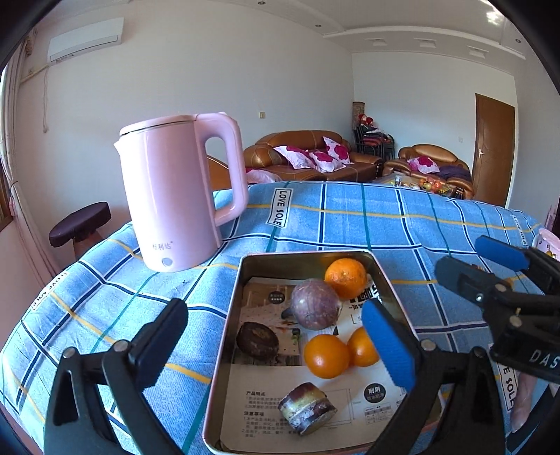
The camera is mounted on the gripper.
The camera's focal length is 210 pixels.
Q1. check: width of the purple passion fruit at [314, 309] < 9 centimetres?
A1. Yep

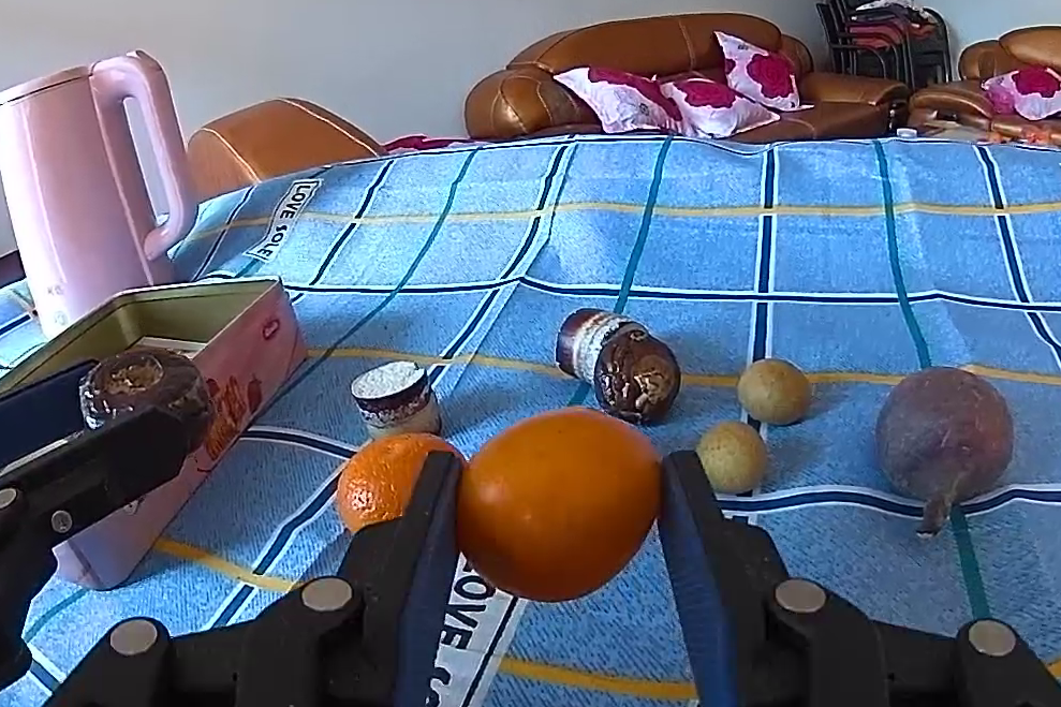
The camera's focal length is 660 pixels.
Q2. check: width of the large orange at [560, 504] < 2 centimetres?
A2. Nope

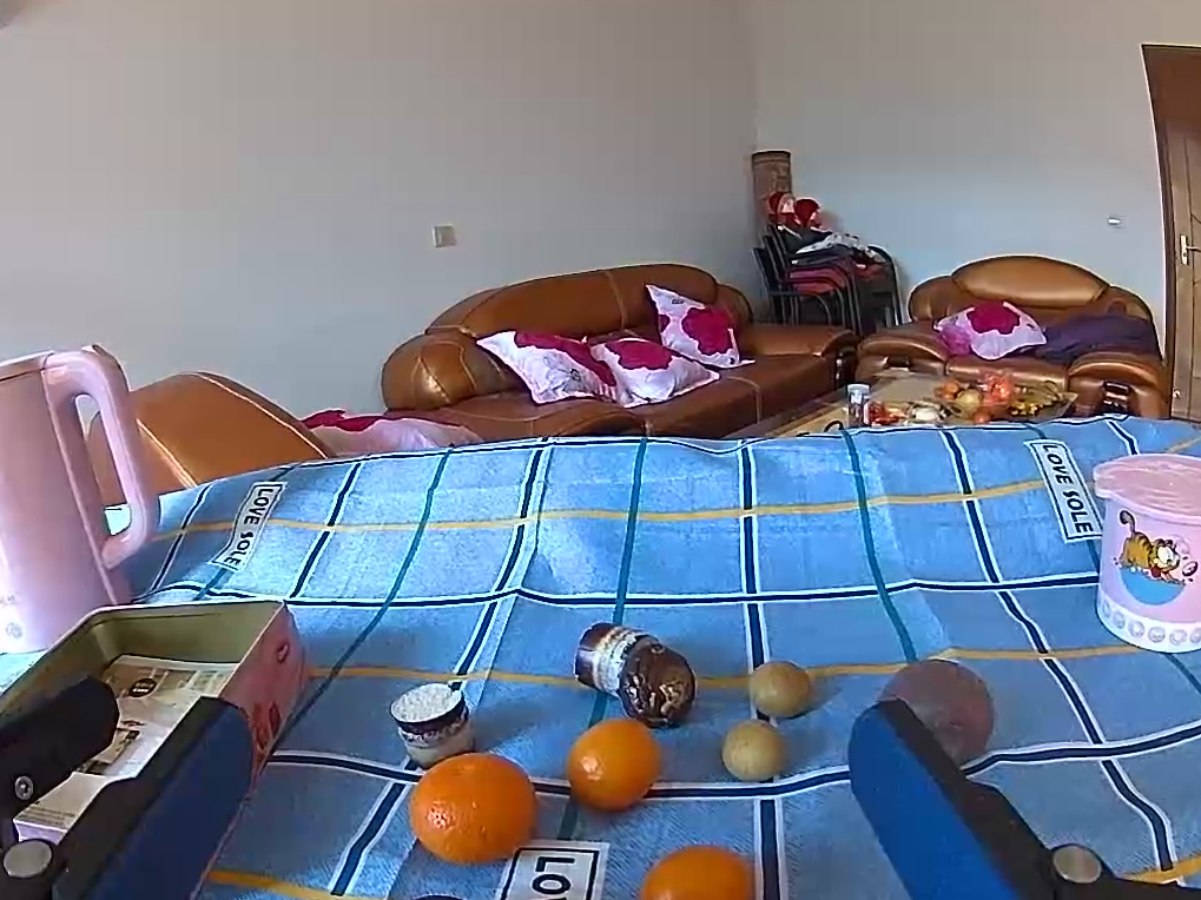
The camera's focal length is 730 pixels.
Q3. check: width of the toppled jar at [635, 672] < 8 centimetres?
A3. Yep

